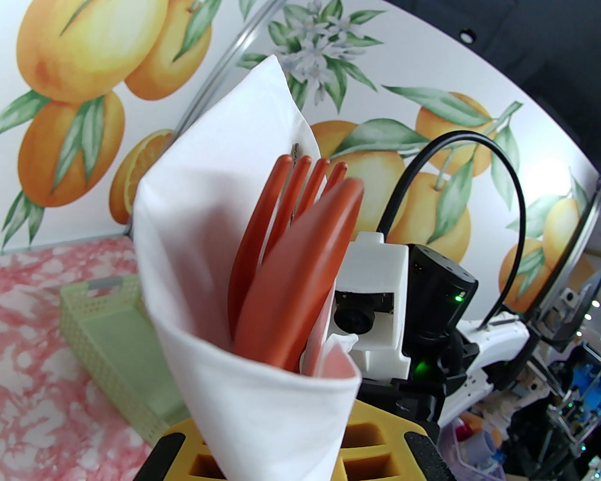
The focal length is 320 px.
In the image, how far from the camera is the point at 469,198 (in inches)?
24.95

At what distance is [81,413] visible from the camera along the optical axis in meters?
0.30

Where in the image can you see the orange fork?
(300, 178)

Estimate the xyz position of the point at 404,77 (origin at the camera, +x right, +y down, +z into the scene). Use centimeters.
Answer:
(26.3, -38.7, 63.7)

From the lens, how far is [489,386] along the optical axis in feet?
1.22

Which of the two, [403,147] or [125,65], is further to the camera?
[403,147]

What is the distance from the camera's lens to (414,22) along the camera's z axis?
0.61 metres

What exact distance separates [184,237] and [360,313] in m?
0.10

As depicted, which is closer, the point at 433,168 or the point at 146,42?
the point at 146,42

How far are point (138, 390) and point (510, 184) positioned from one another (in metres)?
0.86

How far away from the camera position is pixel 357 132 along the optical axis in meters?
0.68

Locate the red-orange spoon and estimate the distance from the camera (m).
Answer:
(300, 282), 0.054 m

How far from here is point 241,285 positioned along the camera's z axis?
6.7 centimetres

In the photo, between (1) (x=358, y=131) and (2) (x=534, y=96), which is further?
(2) (x=534, y=96)

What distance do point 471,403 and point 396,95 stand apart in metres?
0.65

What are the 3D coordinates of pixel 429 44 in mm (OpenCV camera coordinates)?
(339, -485, 606)

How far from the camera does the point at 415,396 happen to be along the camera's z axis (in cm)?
14.5

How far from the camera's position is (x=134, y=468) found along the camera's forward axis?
287 mm

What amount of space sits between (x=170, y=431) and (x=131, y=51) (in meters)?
0.64
